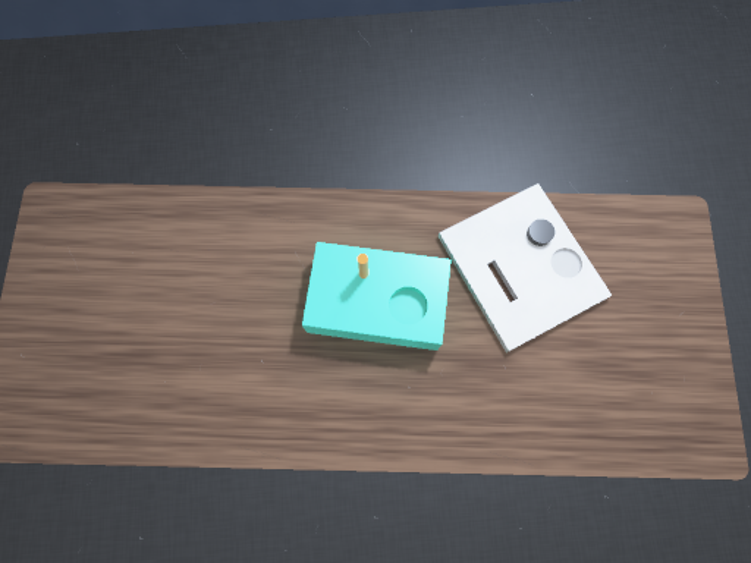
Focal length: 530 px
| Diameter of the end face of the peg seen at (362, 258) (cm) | 0.8 centimetres |
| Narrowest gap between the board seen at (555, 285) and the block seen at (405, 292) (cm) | 1.0 centimetres |
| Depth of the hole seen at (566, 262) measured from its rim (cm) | 0.4 centimetres |
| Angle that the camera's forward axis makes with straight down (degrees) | 15° |
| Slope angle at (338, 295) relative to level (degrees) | 0° |
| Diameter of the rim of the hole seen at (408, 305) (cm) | 3.0 centimetres |
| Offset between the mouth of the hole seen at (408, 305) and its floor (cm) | 1.0 centimetres |
